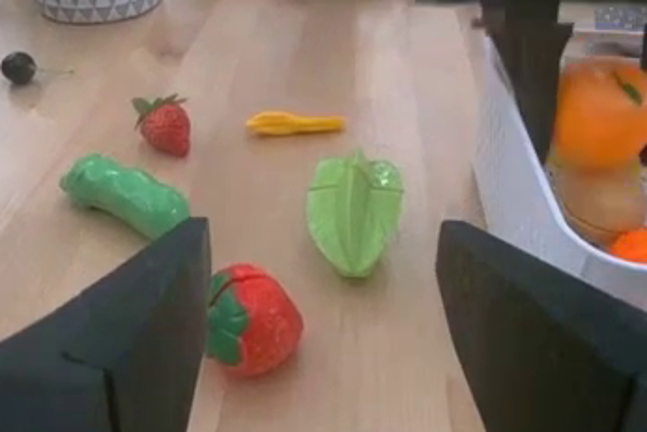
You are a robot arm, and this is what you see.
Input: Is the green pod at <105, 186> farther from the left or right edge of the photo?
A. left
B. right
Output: B
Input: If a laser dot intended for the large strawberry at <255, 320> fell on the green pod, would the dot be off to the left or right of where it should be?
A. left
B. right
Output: A
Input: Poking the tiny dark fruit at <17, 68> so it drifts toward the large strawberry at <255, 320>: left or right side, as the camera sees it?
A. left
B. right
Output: A
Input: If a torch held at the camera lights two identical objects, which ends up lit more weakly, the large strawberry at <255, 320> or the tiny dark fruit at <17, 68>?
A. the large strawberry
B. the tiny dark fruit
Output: B
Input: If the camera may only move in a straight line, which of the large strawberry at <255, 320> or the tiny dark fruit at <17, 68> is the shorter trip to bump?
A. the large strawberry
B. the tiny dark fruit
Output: A
